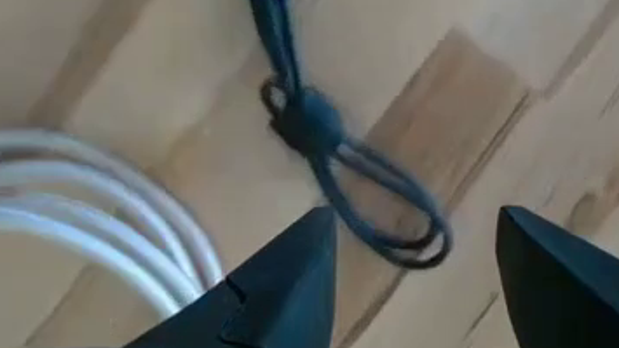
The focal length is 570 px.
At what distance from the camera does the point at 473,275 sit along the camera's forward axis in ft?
0.692

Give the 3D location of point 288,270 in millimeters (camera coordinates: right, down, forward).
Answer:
(-3, 13, 79)

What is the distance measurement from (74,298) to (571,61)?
0.206 meters

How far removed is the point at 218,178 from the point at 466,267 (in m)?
0.098

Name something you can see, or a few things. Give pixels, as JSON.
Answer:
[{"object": "cable", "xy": [326, 148]}]

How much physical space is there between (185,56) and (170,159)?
0.038 metres

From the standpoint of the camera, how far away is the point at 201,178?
0.706 feet

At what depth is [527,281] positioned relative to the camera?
0.287ft

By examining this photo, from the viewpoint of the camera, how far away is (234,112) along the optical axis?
20.9 cm

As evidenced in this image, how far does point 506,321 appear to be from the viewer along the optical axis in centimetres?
21.3

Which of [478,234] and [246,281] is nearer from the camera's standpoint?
[246,281]

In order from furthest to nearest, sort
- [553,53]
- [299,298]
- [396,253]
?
1. [396,253]
2. [553,53]
3. [299,298]

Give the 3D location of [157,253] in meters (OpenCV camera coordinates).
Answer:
(-0.053, 0.027, 0.208)

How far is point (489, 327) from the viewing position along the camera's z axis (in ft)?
0.702

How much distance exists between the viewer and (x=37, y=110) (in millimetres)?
218

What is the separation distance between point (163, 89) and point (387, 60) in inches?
3.24

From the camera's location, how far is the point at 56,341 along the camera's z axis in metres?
0.235

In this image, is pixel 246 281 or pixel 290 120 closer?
pixel 246 281
